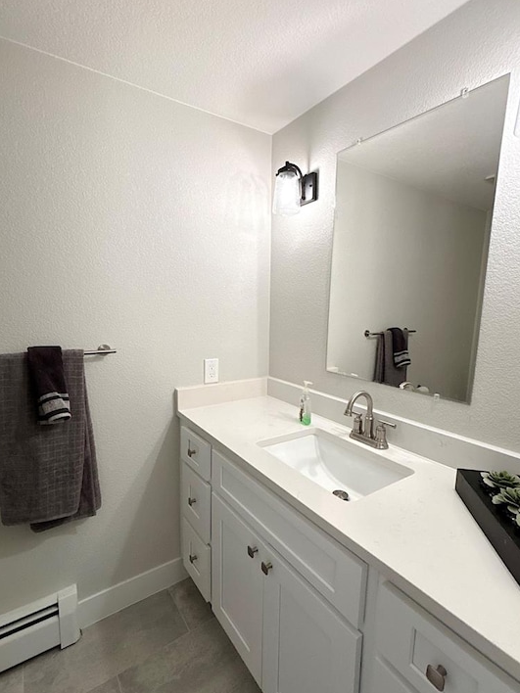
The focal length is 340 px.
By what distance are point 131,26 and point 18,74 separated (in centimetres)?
43

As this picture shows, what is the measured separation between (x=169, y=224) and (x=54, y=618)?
5.52ft

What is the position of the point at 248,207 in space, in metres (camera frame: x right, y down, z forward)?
(-0.06, -0.68, 1.72)

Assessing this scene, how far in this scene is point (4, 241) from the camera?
120 cm

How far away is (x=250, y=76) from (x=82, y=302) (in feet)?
3.53

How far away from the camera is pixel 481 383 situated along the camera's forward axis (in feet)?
3.32

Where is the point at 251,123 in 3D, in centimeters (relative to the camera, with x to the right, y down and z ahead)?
(-4, -105, 166)

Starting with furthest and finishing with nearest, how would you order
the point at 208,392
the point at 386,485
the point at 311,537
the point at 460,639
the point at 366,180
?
the point at 208,392, the point at 366,180, the point at 386,485, the point at 311,537, the point at 460,639

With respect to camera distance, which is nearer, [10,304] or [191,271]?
[10,304]

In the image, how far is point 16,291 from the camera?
4.01ft

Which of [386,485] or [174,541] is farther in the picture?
[174,541]

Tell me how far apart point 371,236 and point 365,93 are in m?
0.52

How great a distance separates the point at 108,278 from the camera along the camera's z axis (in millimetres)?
1399

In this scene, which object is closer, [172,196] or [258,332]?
[172,196]

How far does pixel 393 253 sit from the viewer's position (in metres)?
1.27

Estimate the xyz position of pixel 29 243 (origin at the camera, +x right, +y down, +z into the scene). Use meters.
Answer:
(-0.83, -0.37, 1.24)

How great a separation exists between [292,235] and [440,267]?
75cm

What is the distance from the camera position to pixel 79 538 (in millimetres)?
1421

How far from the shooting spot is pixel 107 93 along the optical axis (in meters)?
1.34

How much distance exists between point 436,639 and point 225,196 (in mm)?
1677

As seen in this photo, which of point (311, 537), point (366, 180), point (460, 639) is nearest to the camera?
point (460, 639)

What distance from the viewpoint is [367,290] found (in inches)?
53.6

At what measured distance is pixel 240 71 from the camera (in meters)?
1.31
